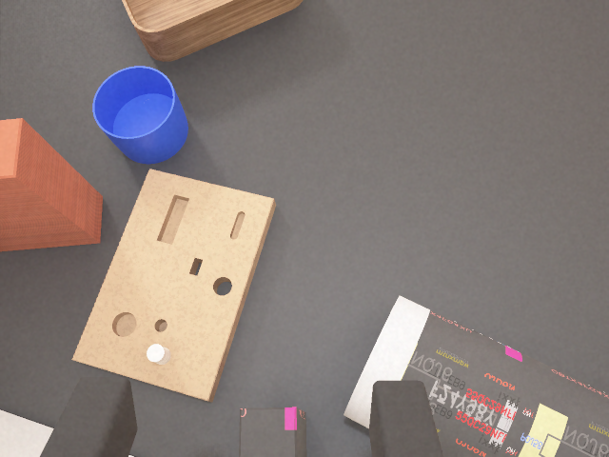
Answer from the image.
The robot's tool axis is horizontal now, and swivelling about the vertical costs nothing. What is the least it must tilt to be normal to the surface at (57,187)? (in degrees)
0

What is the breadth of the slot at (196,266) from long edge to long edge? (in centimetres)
0.5

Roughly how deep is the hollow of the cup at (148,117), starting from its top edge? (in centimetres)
2.5

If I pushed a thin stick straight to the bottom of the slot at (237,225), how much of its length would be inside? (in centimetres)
0.4

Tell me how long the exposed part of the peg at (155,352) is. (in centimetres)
1.2

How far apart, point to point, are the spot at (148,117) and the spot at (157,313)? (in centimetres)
11.8

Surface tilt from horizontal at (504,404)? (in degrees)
3

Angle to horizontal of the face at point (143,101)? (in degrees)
1

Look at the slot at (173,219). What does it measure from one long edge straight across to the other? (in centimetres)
0.9

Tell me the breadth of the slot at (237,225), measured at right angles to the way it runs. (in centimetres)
0.4

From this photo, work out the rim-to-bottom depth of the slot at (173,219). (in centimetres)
0.6

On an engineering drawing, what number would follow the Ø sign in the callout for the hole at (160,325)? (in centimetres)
0.7

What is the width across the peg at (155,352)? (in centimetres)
0.9

